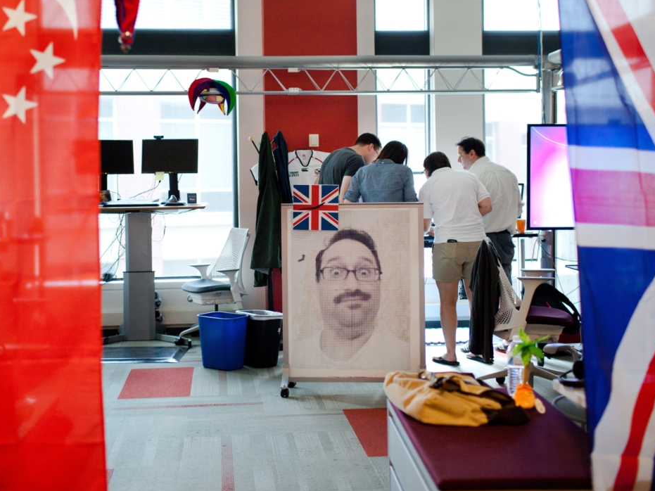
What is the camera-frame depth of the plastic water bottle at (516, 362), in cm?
250.4
